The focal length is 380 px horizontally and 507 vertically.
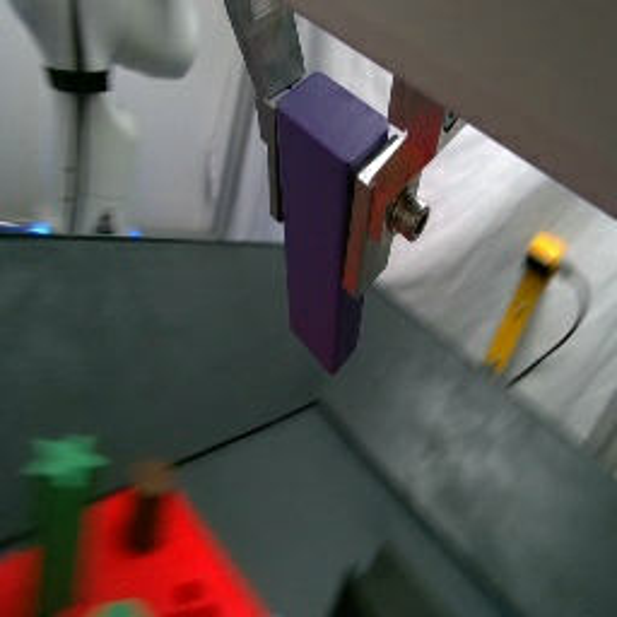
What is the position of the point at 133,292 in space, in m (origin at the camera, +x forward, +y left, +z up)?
(0.439, 0.196, 0.016)

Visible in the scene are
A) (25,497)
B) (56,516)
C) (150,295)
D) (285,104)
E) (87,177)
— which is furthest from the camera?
(87,177)

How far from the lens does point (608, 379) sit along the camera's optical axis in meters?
0.583

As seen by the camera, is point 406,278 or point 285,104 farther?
point 406,278

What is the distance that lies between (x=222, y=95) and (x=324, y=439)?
78.7cm

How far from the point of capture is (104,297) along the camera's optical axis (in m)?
0.414

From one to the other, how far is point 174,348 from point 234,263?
0.138 metres

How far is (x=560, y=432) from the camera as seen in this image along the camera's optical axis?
54.3 centimetres

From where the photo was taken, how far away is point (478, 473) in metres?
0.543

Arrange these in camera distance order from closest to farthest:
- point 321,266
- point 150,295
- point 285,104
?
point 285,104 → point 321,266 → point 150,295

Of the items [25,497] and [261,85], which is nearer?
[261,85]

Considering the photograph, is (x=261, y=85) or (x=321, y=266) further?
(x=321, y=266)

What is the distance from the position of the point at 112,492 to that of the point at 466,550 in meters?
0.449

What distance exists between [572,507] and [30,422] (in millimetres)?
648

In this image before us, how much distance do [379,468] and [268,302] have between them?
25.8 centimetres

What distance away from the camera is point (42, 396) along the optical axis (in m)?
0.360

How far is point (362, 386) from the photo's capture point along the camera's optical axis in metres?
0.639

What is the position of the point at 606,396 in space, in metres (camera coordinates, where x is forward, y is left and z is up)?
(0.586, -0.479, -0.101)

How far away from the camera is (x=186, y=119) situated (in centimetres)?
99.4

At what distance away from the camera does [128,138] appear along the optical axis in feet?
1.815

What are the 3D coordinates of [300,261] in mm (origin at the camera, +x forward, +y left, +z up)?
(162, 0, 16)

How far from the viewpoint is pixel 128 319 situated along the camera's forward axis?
431mm

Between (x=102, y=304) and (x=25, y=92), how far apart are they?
544 mm
